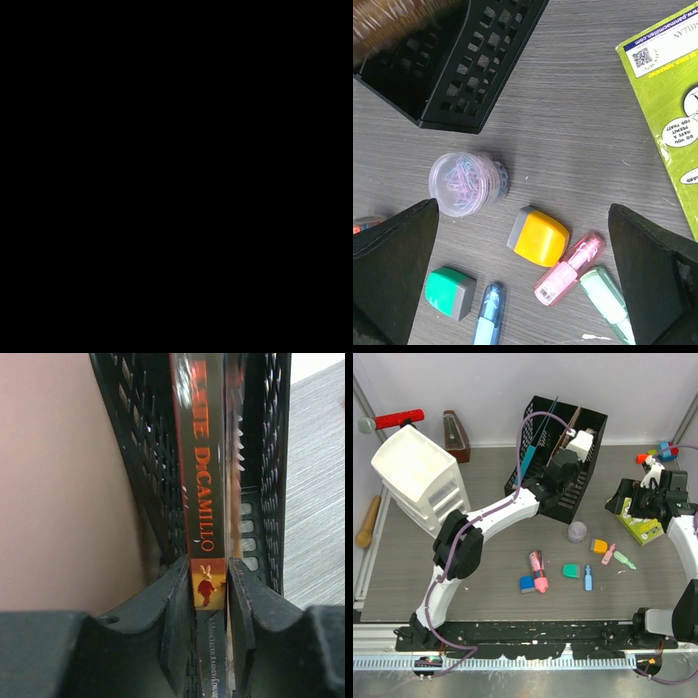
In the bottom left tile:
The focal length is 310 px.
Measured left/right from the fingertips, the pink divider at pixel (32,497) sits 5.7 centimetres to the left.
